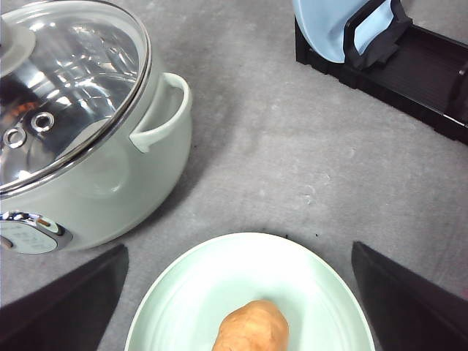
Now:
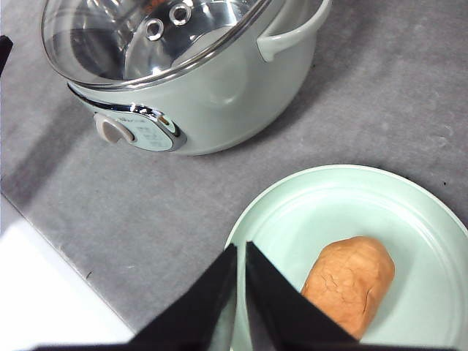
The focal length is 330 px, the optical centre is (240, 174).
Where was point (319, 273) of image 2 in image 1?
[220, 348]
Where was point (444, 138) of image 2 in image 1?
[309, 196]
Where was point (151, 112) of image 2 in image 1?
[27, 216]
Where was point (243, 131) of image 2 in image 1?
[133, 217]
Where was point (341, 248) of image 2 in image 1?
[236, 318]
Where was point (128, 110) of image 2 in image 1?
[1, 218]
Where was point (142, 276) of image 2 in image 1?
out of view
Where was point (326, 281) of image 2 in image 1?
out of view
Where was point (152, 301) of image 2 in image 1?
out of view
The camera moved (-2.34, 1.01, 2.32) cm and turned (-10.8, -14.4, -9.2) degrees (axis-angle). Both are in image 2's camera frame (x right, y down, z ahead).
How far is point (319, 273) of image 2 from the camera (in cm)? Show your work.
In image 1: (220, 348)
Lens distortion: small
Without the rotation = (220, 348) rotated by (10.8, 14.4, 9.2) degrees = (281, 277)
Shift in x = 281 - 319 = -38 px
Pixels from centre = 281 - 240 = 41 px
Depth = (focal length × move right - pixels from centre × move ahead) / shift = (330 × (-2.34) - 41 × 2.32) / (-38) = (-772.2 - 95.12) / (-38) = -867.32 / (-38) = 22.8 cm
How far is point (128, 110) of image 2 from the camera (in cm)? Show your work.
In image 1: (1, 218)
Lens distortion: small
Without the rotation = (1, 218) rotated by (10.8, 14.4, 9.2) degrees = (111, 126)
Shift in x = 111 - 128 = -17 px
Pixels from centre = 111 - 240 = -129 px
Depth = (focal length × move right - pixels from centre × move ahead) / shift = (330 × (-2.34) - (-129) × 2.32) / (-17) = (-772.2 - (-299.28)) / (-17) = -472.92 / (-17) = 27.8 cm
